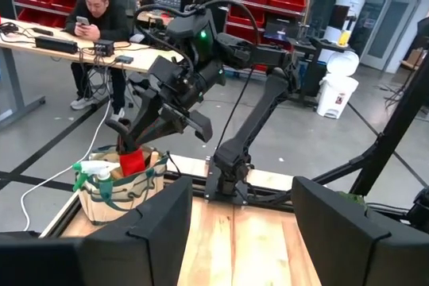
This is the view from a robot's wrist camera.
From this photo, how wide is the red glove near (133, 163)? Roughly 5.5 cm
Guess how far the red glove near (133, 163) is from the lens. Roughly 60.0 cm
